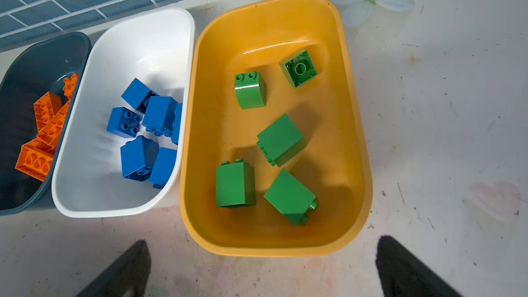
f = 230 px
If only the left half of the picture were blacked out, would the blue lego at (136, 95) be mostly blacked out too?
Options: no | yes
yes
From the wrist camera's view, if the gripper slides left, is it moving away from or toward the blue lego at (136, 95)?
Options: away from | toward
toward
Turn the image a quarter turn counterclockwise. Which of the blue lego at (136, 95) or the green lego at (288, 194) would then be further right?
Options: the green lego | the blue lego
the green lego
